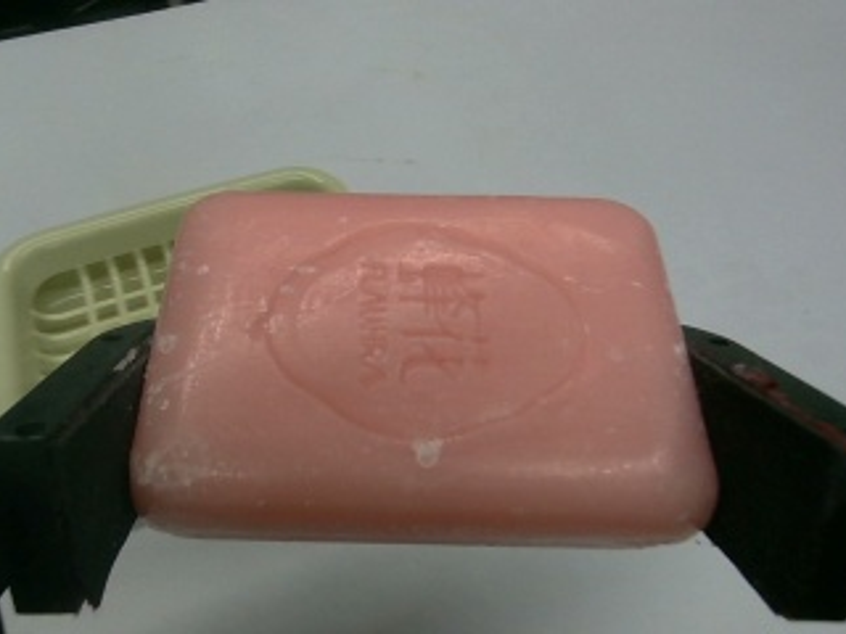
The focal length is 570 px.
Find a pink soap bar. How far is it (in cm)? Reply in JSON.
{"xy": [419, 387], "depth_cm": 7.3}
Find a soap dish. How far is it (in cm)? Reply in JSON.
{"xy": [75, 283], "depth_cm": 19.6}
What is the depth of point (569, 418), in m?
0.07
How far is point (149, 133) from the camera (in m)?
0.27
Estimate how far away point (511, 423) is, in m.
0.07
